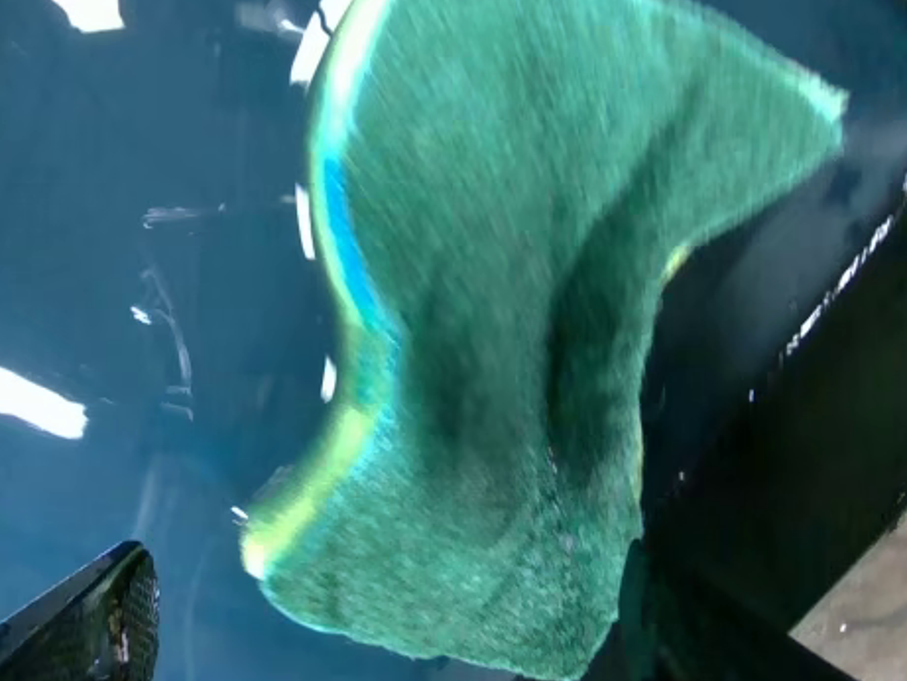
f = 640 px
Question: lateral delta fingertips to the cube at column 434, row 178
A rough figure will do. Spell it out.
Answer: no cube in view

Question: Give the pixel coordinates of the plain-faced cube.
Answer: not in the image

